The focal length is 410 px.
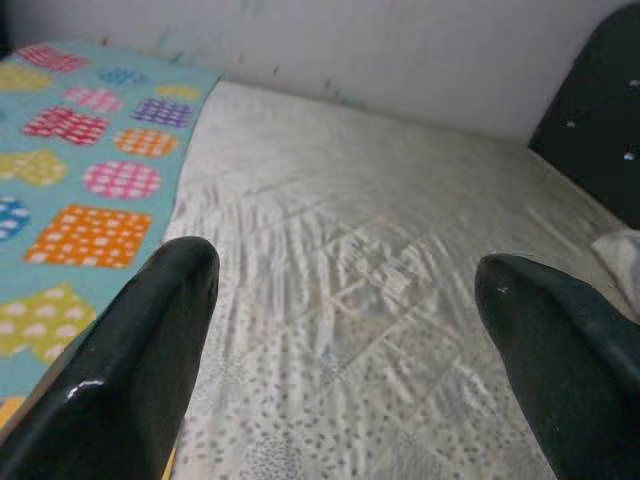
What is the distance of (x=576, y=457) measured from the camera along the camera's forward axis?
6.8cm

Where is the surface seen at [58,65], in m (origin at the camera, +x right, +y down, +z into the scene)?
(-0.666, -0.441, 1.013)

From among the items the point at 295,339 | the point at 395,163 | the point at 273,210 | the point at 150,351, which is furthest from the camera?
the point at 395,163

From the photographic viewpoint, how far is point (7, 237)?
0.548 meters

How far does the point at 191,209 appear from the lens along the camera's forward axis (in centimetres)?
70.4

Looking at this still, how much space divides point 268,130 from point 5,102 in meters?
0.553

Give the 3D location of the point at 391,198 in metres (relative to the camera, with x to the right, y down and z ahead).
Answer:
(0.150, -0.097, 0.922)

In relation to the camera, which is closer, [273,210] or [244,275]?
[244,275]

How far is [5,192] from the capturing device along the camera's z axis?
2.030 ft

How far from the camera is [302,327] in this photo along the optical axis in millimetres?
553

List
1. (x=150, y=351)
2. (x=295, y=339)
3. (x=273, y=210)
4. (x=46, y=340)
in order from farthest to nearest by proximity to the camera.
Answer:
(x=273, y=210) > (x=295, y=339) > (x=46, y=340) > (x=150, y=351)

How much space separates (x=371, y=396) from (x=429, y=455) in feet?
0.288

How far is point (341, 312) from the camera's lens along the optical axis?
593 mm

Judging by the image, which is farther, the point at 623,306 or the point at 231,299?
the point at 623,306

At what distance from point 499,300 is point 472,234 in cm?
83.9

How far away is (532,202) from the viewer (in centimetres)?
111.3

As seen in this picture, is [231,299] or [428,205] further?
[428,205]

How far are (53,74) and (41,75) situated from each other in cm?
2.7

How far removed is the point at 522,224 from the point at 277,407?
2.577ft

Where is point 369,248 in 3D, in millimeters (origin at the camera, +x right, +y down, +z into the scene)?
(81, 13, 742)

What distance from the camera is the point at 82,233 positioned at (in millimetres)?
592

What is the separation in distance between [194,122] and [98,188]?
0.359 meters

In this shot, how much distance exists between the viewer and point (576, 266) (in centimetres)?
88.5
